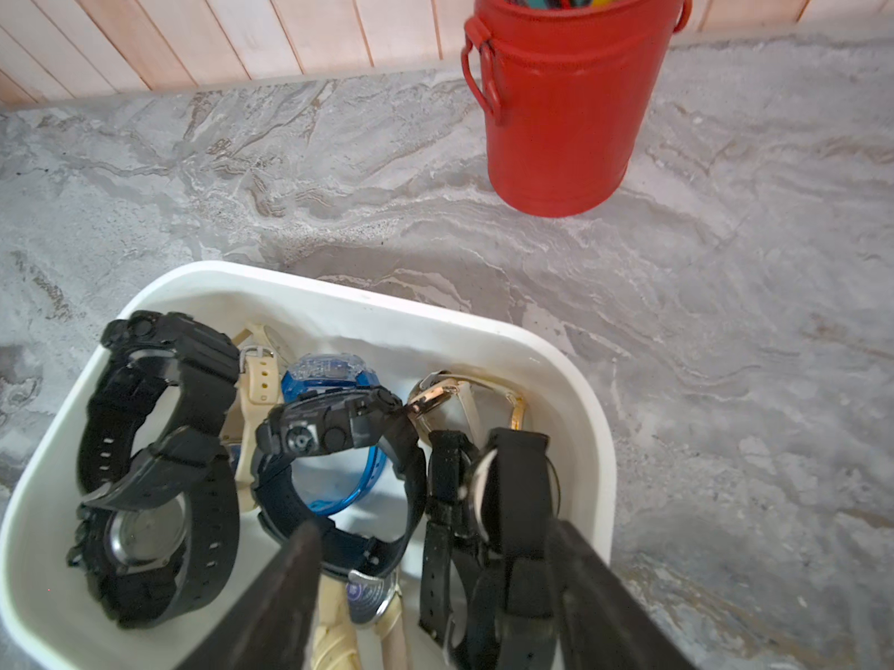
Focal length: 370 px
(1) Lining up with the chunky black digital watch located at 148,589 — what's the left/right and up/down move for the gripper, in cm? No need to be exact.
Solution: 13cm to the left, 8cm down
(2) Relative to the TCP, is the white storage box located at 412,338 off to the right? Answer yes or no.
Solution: No
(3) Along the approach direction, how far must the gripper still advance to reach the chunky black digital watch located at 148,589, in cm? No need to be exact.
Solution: Around 4cm
